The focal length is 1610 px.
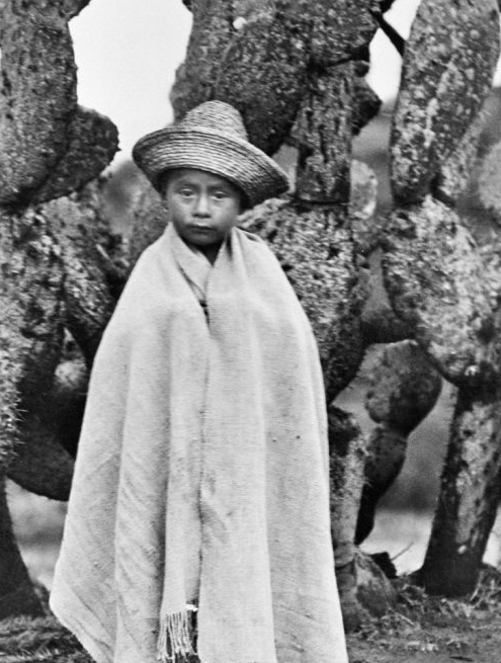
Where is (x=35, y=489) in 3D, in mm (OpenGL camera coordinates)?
(-752, -553, -5664)

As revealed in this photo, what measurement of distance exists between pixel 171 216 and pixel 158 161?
16 cm

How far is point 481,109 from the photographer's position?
5686 mm

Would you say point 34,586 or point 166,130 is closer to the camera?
point 166,130

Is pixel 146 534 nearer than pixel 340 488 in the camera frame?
Yes

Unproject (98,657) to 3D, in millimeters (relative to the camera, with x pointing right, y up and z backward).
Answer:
(-429, -920, -4574)

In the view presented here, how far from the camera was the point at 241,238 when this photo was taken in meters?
4.61

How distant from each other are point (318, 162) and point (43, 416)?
1.28 m

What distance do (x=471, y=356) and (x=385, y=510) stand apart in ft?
2.56

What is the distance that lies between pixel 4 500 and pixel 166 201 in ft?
4.05

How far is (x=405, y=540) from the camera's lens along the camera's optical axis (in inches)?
238

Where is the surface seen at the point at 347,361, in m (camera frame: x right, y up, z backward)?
(0.32, -0.10, -5.40)

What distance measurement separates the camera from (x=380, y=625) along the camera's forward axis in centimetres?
549

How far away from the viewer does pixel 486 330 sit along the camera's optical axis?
5.67 m

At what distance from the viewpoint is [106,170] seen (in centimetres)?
589

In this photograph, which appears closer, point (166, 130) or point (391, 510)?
point (166, 130)

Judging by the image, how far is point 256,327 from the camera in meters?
4.48

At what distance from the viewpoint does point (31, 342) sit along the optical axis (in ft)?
17.6

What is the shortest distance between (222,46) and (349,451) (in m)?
1.42

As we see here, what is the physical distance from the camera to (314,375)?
15.2 feet

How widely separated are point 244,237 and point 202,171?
0.27 meters
